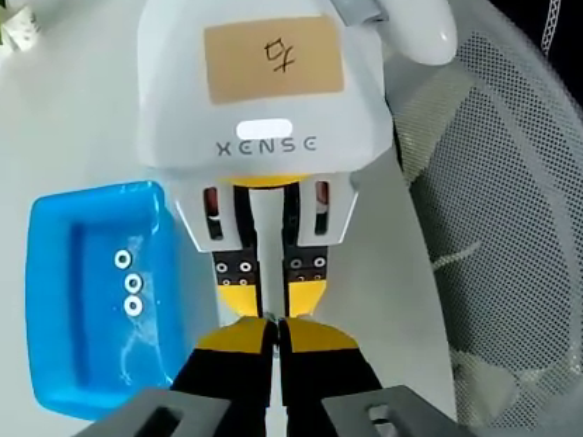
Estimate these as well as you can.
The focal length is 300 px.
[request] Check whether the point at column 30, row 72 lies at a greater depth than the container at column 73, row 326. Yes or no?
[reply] yes
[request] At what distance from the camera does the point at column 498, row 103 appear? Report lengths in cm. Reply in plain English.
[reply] Approximately 20.7 centimeters.
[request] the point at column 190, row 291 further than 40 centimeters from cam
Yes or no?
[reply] no
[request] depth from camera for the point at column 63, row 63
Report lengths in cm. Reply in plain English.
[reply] It's 28.6 centimeters away.
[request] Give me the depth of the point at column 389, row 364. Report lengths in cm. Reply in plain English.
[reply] I'd say 20.8 centimeters.
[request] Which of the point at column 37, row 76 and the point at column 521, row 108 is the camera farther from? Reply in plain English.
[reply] It's the point at column 37, row 76.
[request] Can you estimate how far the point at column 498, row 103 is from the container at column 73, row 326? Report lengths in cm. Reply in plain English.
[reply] Close to 41.7 centimeters.
